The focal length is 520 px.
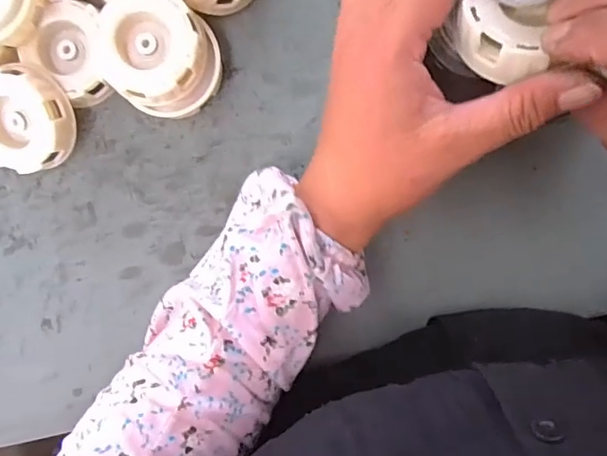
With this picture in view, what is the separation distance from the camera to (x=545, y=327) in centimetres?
30.7

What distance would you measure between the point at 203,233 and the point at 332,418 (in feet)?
0.50

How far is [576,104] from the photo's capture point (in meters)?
0.22

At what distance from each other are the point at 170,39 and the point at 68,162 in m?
0.10

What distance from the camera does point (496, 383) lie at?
232 mm

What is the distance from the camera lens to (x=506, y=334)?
0.30 metres

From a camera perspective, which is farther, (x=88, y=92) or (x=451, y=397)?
(x=88, y=92)

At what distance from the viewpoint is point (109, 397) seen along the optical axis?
27.0cm

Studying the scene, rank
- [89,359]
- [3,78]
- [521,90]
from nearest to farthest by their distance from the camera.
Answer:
1. [521,90]
2. [3,78]
3. [89,359]

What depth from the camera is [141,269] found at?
341 mm

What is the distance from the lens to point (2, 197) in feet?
1.11

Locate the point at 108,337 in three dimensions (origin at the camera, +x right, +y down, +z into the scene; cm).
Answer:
(-13.0, 7.3, 34.2)

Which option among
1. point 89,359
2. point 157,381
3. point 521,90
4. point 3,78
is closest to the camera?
point 521,90

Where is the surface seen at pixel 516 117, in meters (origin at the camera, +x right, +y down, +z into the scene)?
(0.090, -0.046, 0.228)

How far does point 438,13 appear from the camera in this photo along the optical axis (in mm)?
231

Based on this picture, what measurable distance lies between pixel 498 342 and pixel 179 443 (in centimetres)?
18.5

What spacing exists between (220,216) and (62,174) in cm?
10.6

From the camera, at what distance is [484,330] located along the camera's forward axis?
1.005ft

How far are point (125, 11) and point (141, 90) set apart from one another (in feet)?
0.14

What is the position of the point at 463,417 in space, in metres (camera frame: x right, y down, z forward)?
(0.067, 0.080, 0.219)

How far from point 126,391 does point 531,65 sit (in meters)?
0.25

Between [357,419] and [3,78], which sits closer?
[357,419]

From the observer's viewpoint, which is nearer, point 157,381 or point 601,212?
point 157,381
